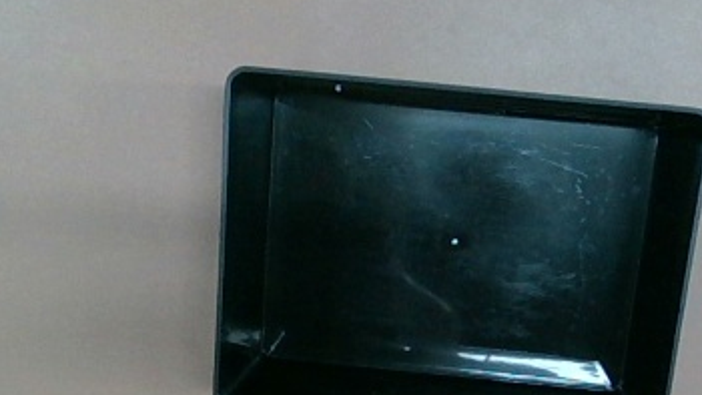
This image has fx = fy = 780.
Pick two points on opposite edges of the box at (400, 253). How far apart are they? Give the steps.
Actual size ~ 33.1 cm
Edge pixels: (222, 235), (687, 284)
Apparent size = sqrt((687 - 222)**2 + (284 - 235)**2) = 468 px
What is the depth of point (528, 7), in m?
0.592
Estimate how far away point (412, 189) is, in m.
0.625
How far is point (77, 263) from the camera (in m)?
0.652
